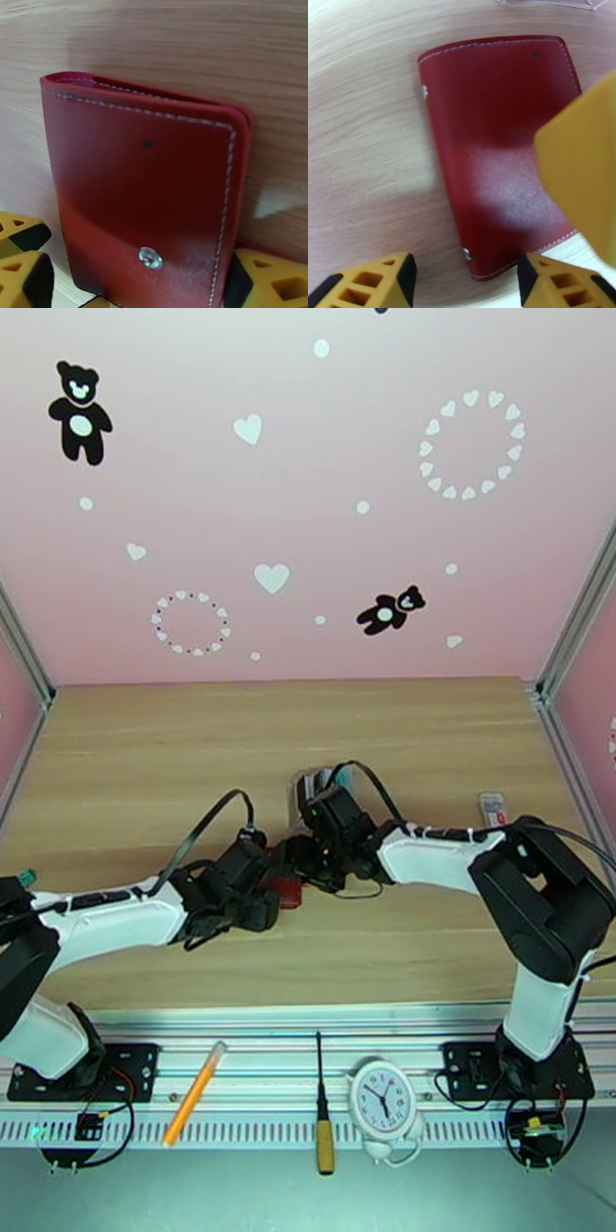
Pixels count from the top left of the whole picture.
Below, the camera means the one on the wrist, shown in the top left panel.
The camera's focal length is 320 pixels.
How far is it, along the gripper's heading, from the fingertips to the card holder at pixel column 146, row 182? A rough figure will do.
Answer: About 1 cm.
